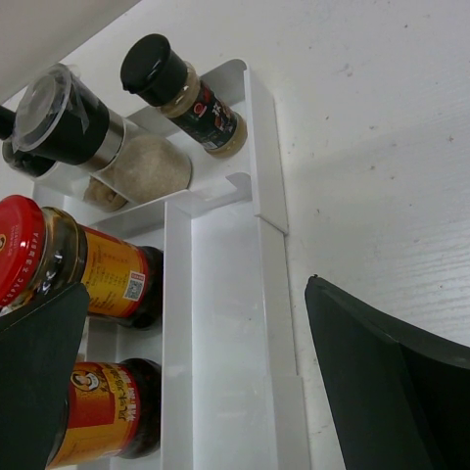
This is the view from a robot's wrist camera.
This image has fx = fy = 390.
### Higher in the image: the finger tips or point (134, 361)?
The finger tips

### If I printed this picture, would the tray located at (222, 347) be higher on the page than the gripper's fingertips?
No

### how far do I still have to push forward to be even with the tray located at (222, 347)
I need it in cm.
3.4

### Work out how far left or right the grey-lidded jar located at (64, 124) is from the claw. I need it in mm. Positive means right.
-86

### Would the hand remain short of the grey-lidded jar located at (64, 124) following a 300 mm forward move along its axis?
No

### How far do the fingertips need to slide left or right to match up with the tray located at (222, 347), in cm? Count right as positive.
1.5

